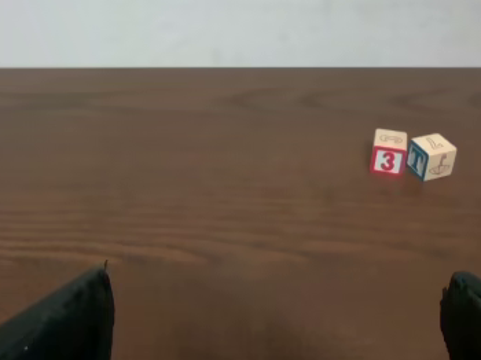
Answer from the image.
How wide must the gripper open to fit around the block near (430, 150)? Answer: 4.3 centimeters
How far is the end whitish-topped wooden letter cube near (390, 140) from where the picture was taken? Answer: 40.4 centimeters
